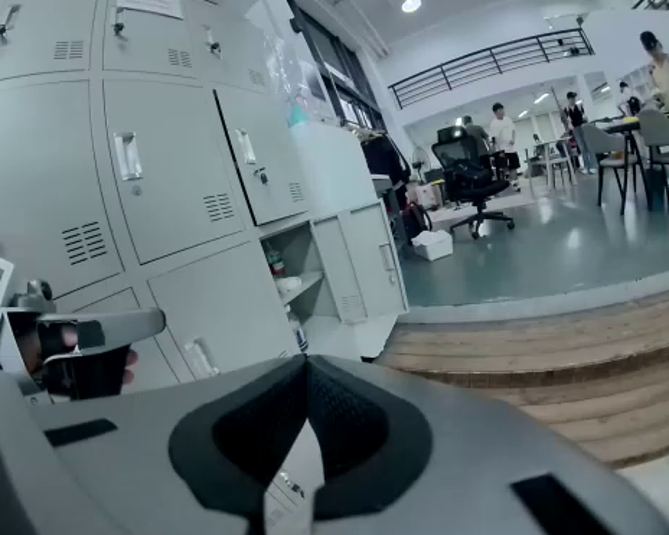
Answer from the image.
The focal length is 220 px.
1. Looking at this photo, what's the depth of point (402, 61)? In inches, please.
172.3 in.
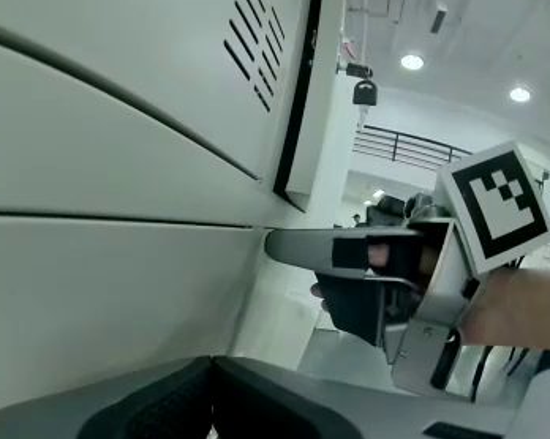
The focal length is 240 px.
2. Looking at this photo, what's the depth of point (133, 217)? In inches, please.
2.4 in.
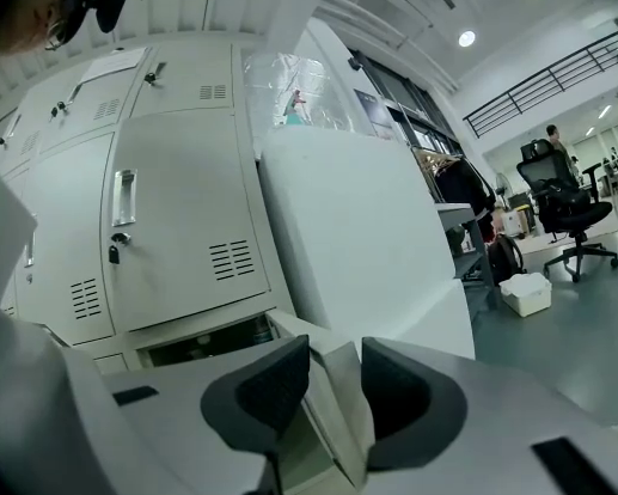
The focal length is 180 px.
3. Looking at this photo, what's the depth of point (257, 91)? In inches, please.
18.5 in.
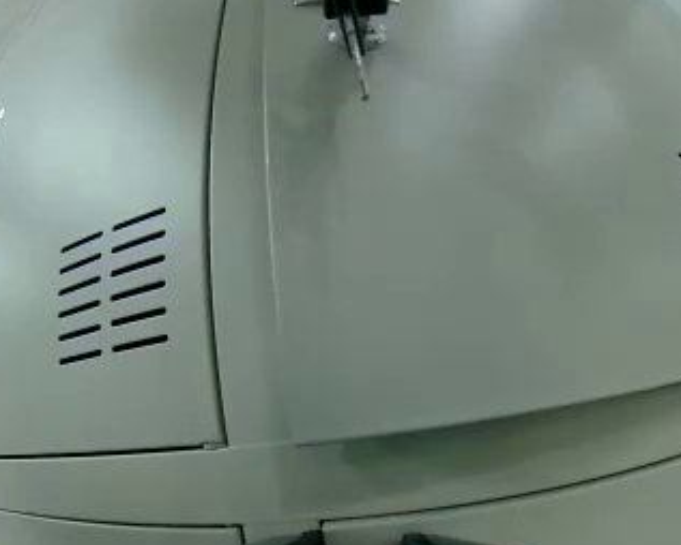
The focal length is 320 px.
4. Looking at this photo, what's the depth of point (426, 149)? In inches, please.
4.6 in.
